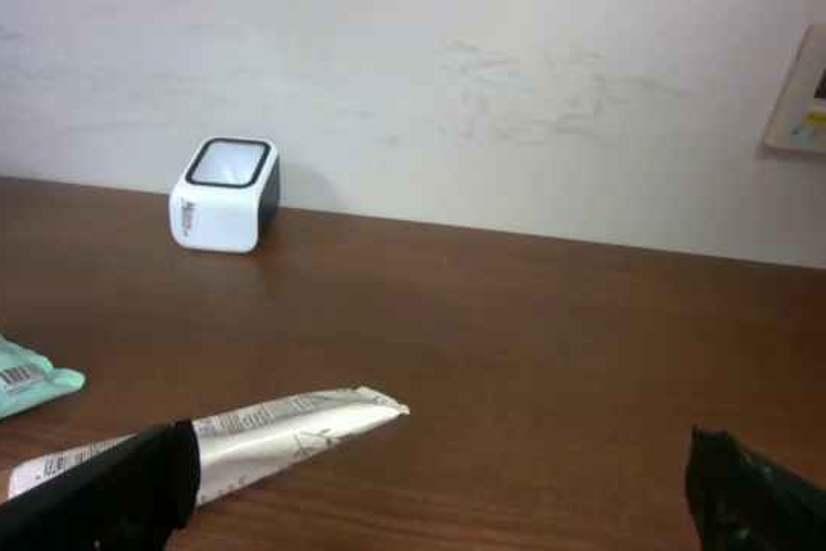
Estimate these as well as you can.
Operator: If the end effector travels 10 centimetres straight along where it's pointed, does it stop short of the mint-green pouch?
Robot: yep
Operator: Does the end effector need a leftward or rightward shift to align with the mint-green pouch?
Robot: left
